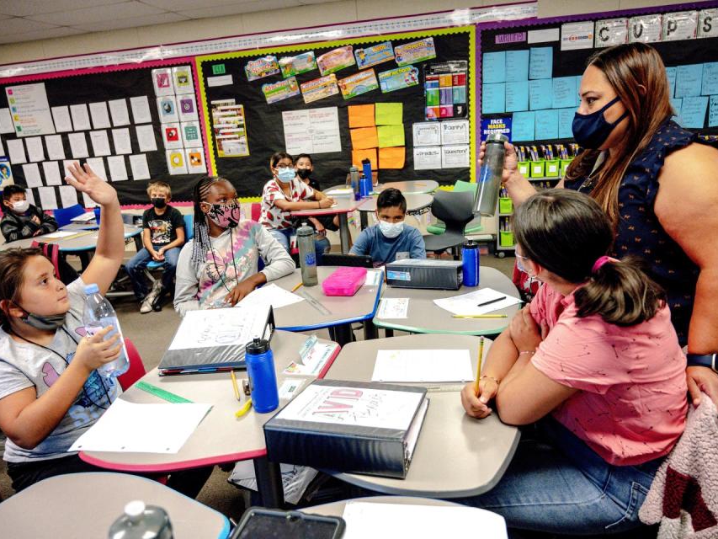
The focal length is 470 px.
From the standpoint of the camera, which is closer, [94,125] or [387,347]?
[387,347]

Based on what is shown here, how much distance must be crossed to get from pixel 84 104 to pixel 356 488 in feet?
20.3

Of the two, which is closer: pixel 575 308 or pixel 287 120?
pixel 575 308

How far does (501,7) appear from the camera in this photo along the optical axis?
479 cm

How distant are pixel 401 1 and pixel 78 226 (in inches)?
158

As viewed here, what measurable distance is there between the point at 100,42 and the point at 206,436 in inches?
233

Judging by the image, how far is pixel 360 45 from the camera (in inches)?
204

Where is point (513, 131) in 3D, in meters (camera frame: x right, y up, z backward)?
(1.70, 1.51, -5.16)

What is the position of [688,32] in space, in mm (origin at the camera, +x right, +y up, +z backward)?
(3207, 2302, -4575)

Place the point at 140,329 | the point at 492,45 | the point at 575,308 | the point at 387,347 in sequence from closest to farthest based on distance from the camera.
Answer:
the point at 575,308
the point at 387,347
the point at 140,329
the point at 492,45

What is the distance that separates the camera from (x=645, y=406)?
1067mm

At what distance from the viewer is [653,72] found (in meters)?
1.33

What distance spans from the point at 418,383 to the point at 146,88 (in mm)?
5614

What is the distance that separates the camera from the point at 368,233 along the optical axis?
10.6 ft

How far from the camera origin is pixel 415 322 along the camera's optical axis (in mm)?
1870

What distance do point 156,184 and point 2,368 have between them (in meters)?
3.86

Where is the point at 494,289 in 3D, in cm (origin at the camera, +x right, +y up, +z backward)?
(63, -9, -217)

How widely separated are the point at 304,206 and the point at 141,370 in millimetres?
2473

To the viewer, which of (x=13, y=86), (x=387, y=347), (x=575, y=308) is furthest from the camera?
(x=13, y=86)

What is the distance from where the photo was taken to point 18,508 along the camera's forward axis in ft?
3.33

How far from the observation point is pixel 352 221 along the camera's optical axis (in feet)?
19.5

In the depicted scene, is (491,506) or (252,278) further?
(252,278)

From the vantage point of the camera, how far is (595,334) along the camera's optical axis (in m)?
1.02
